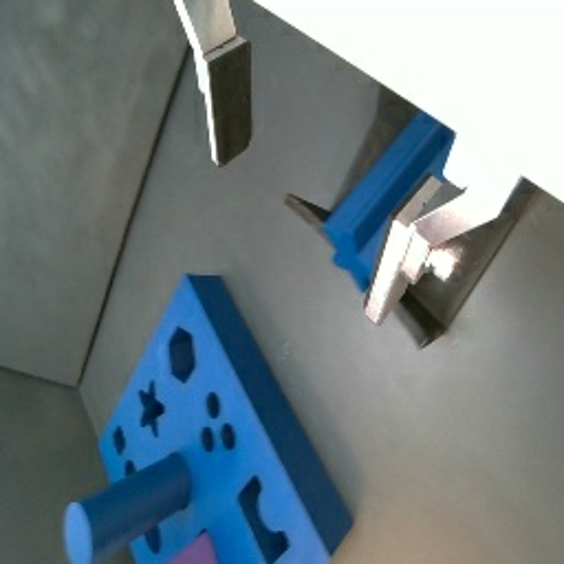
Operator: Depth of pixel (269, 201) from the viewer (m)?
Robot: 0.352m.
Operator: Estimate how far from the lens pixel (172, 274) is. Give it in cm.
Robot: 43.4cm.
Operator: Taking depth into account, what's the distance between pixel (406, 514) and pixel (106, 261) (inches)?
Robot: 17.4in.
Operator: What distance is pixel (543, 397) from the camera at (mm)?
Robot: 226mm.
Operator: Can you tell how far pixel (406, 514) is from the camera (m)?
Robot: 0.274m.
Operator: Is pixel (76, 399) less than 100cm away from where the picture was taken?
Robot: Yes.
